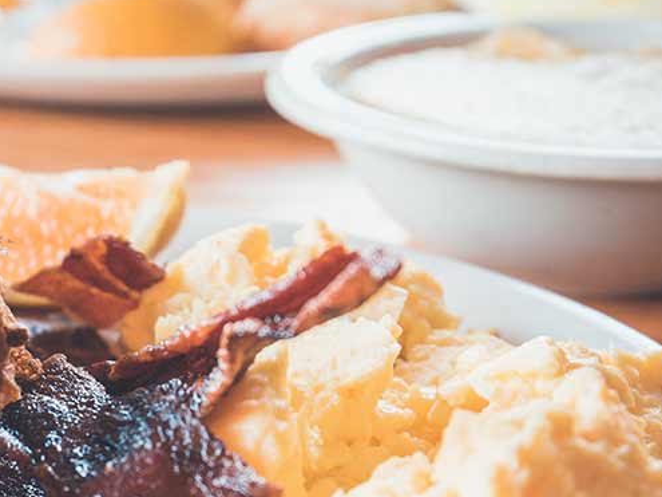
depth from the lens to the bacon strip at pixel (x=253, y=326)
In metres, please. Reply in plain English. Maybe 0.351 m.
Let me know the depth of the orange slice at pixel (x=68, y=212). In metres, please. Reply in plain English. The camera is 0.472 m from the orange slice at pixel (x=68, y=212).
